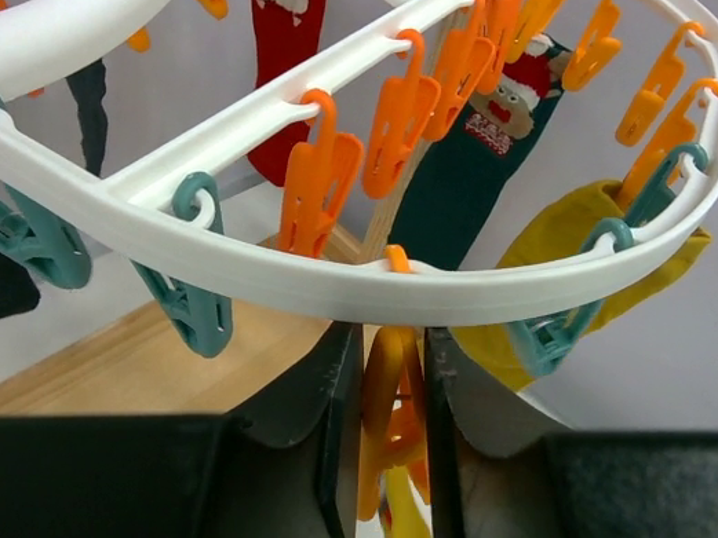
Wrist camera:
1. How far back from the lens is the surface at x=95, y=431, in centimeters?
3.6 centimeters
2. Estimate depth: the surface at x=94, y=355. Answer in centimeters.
53.9 centimeters
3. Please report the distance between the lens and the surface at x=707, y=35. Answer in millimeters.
234 millimeters
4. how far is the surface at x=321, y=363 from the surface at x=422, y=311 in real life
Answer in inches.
0.9 inches
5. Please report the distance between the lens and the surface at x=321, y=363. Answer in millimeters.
104 millimeters
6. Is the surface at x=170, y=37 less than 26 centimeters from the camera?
no
